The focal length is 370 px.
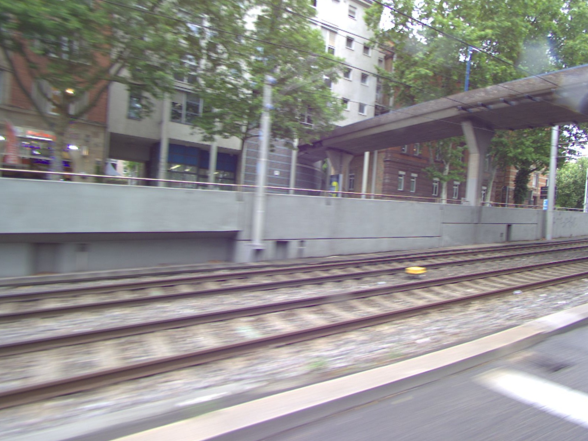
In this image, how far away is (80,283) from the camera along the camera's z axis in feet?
29.9

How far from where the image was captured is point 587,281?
9262 mm

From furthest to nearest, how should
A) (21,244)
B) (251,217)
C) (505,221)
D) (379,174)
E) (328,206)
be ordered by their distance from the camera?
1. (379,174)
2. (505,221)
3. (328,206)
4. (251,217)
5. (21,244)

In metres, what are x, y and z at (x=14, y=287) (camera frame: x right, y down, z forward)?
(-6.24, 1.44, 8.52)

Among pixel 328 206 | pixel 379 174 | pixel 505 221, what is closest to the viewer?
pixel 328 206

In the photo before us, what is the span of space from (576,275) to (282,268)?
8.55 metres

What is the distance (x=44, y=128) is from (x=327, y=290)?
23002 millimetres

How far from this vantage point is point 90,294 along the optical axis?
26.6 ft

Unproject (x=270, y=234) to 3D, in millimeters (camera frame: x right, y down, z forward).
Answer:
(-780, 436, 12409)

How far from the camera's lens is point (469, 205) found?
716 inches

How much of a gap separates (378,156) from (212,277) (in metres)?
31.5

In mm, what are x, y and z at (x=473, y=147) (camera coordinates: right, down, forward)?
(9147, -3579, 18369)

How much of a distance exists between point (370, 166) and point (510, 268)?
93.6 feet

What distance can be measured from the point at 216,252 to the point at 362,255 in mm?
5187

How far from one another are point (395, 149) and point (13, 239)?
33.8m

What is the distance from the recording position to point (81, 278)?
9.42 m

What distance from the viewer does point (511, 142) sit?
33411mm

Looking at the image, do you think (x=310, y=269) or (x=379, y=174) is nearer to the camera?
(x=310, y=269)

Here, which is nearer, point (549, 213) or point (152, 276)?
point (152, 276)

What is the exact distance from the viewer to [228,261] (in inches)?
491

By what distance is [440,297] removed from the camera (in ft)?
26.6

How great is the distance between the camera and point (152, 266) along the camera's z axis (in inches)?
441

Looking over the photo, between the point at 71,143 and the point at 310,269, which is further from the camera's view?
the point at 71,143
